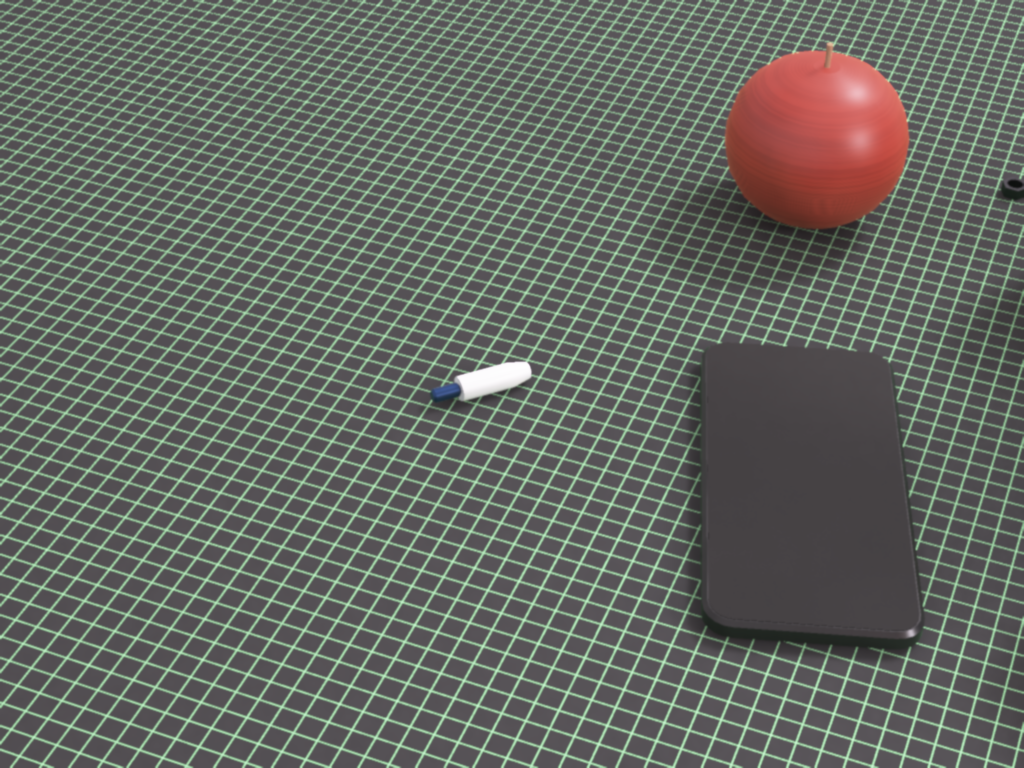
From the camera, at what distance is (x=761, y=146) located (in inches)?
30.84

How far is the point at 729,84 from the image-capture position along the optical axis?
911mm

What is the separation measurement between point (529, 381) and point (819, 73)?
0.579 ft

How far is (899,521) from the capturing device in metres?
0.670

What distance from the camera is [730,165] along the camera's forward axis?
0.808 meters

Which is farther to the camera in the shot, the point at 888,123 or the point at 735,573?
the point at 888,123

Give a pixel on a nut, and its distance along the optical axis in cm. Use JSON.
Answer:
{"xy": [1013, 188], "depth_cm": 83.9}

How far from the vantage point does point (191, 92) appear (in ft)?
2.927

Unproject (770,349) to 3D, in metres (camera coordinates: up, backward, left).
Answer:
(0.013, -0.742, -0.098)

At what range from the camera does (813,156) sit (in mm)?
774

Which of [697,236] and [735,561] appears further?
[697,236]

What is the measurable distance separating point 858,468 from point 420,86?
1.037 feet

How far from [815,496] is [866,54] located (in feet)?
1.085

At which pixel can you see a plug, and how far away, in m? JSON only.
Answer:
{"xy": [483, 382], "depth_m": 0.723}

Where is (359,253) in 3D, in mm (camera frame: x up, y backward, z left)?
(53, -798, 62)

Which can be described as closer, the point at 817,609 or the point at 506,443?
the point at 817,609

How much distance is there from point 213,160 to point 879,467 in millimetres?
329

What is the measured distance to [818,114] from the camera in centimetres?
77.3

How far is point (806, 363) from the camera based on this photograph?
736 mm
